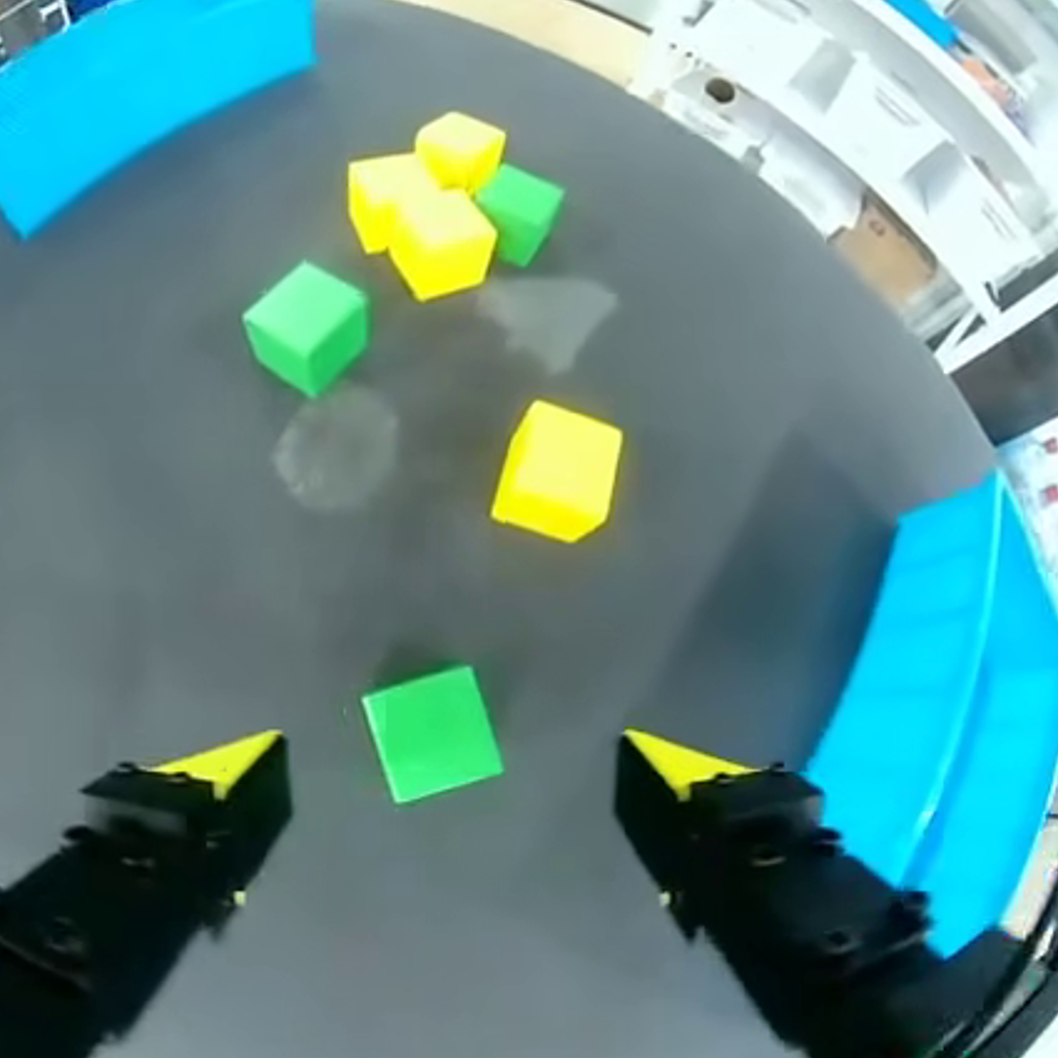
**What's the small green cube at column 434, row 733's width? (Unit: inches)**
1.1 in.

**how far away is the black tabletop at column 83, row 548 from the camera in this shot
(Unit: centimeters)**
14.9 cm.

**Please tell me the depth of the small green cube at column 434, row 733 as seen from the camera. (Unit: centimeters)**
12.4 cm.

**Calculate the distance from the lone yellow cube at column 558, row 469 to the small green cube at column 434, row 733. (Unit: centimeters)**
8.0 cm.

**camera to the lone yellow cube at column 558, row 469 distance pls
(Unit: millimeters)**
149 mm.

